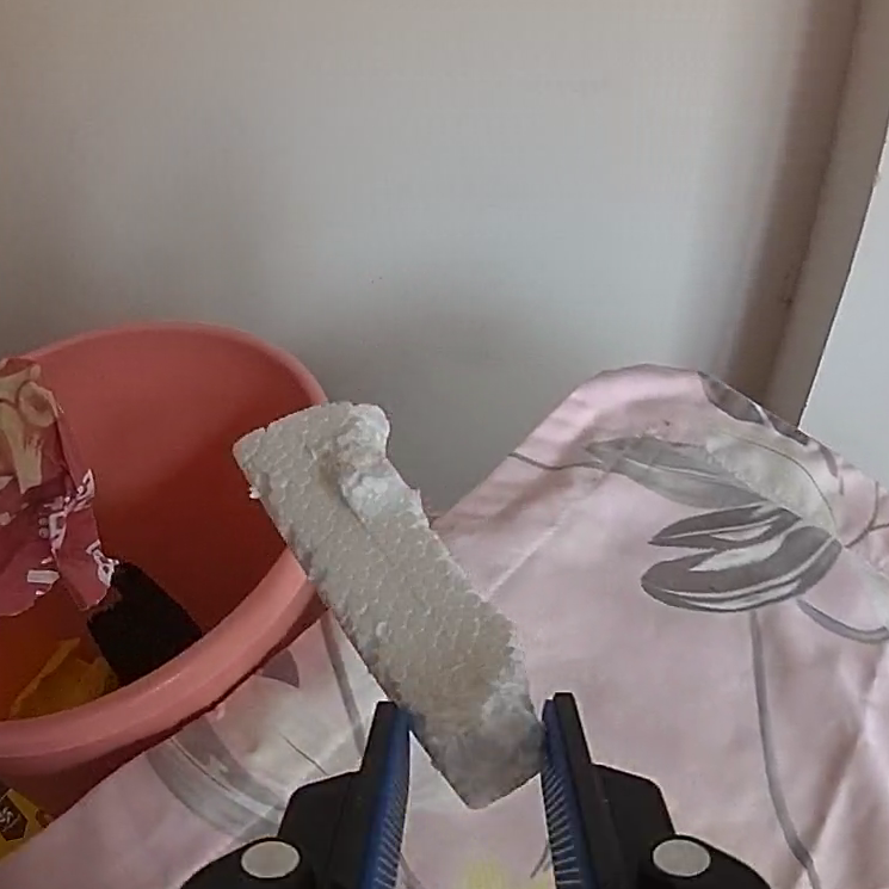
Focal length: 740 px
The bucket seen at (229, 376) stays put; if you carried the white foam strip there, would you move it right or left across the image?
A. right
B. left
B
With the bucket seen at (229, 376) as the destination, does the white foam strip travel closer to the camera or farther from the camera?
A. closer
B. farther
B
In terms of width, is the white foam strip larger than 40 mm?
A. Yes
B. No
B
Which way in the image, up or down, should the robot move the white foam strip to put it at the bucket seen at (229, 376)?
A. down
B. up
B
